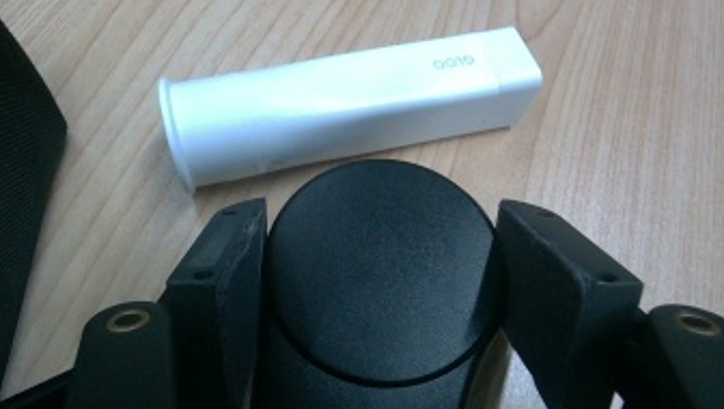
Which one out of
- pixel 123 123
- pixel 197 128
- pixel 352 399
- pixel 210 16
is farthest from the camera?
pixel 210 16

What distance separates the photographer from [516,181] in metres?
0.124

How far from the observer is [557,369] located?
0.074 meters

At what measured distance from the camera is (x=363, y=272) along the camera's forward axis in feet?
0.281

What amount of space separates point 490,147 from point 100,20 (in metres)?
0.123

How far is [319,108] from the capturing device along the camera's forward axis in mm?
107

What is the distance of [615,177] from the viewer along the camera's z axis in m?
0.127

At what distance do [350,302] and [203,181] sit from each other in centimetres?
4.6

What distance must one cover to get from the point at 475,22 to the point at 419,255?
95mm

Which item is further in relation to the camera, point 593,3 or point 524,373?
point 593,3

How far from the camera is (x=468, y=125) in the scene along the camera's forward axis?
0.402 feet

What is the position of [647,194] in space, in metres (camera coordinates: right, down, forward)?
(0.074, -0.002, 0.125)

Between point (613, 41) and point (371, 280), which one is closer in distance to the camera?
point (371, 280)

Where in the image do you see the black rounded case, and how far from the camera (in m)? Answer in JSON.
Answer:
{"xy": [378, 287], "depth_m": 0.085}

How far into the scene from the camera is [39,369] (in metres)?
0.094

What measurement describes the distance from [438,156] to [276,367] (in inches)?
2.77

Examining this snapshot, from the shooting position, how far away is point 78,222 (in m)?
0.110

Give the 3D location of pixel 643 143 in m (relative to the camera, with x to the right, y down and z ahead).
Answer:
(0.077, -0.017, 0.133)

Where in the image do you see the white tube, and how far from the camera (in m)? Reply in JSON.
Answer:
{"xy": [350, 102], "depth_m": 0.108}
